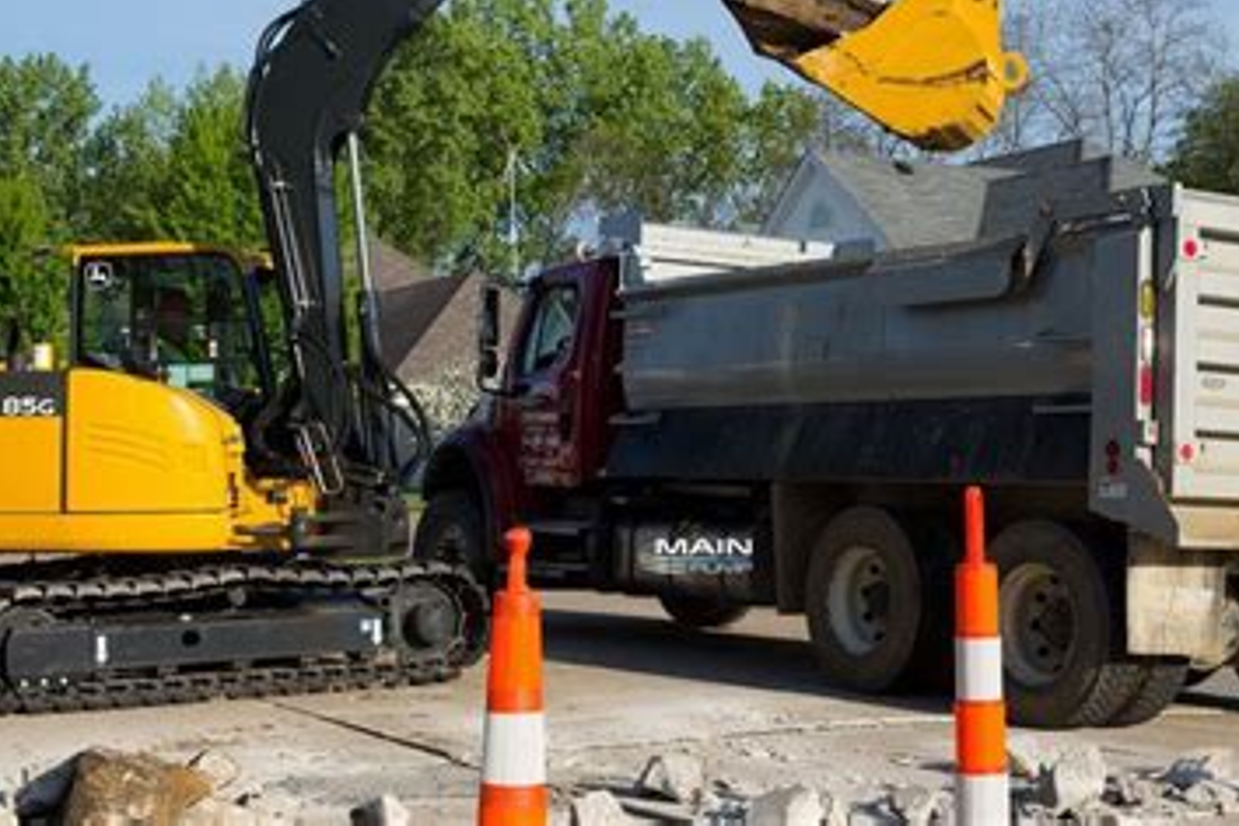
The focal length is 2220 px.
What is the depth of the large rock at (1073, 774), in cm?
828.9
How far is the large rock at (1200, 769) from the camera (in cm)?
891.8
